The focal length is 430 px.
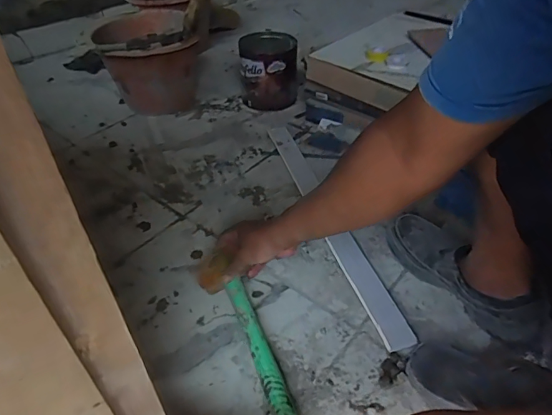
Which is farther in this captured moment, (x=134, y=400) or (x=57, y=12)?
(x=57, y=12)

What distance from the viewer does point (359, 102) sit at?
3.272ft

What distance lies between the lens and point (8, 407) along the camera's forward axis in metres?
0.236

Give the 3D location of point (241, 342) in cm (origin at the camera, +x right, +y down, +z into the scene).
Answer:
(-5.2, 20.1, 64.8)

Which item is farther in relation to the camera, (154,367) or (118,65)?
(118,65)

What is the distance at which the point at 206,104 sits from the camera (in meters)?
1.186

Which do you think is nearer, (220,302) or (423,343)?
(423,343)

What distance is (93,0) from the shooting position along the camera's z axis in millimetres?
1528

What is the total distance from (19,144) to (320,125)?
0.943 meters

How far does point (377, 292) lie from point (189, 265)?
0.323 metres

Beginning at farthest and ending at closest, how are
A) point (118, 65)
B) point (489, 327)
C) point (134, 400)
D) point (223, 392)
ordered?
point (118, 65) > point (489, 327) > point (223, 392) > point (134, 400)

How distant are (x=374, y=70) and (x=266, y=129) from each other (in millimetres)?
289

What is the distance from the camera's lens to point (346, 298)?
2.314ft

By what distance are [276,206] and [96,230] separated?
349 mm

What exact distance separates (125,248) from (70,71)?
0.855 metres

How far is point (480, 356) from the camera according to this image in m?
0.614

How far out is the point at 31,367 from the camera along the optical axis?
0.238 metres

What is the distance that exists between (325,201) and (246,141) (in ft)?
1.826

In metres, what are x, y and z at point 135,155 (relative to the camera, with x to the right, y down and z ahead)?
(-0.333, -0.123, 1.019)

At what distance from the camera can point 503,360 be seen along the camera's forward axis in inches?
23.99

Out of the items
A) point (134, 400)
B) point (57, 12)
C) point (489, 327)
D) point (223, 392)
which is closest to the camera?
point (134, 400)

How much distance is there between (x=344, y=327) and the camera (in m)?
0.666

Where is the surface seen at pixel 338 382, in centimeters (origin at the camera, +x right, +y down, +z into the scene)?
(8.7, 24.1, 60.1)
